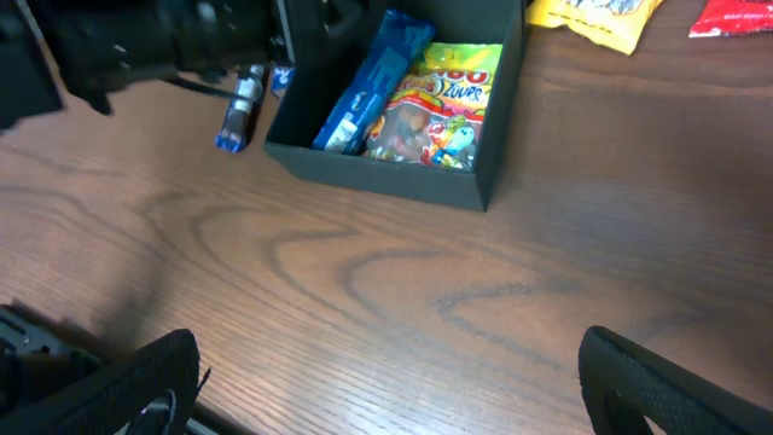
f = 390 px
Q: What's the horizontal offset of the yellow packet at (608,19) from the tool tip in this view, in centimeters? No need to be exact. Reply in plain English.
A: Laterally, the yellow packet at (608,19) lies away from the gripper tips by 20 cm to the right.
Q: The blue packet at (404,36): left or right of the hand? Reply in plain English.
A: From the hand's current position, the blue packet at (404,36) is to the right.
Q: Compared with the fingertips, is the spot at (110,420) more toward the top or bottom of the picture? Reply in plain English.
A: The spot at (110,420) is nearer the bottom of the picture than the fingertips.
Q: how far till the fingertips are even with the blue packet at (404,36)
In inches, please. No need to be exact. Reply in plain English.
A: Counting only the direction the gripper points, the blue packet at (404,36) is ahead of the jaw tips by 14 in.
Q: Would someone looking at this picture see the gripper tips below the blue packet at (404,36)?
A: Yes.
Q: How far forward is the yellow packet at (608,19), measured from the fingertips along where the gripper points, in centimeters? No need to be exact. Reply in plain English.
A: Measured along the approach axis, the fingertips are short of the yellow packet at (608,19) by 32 cm.
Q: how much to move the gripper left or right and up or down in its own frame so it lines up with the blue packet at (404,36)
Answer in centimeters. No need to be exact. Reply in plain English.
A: In the gripper frame, pointing the fingers straight at the blue packet at (404,36) calls for a shift of 2 cm to the right and 7 cm up.
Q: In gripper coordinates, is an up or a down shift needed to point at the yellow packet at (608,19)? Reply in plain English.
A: In the gripper's frame, the vertical direction toward the yellow packet at (608,19) is up.
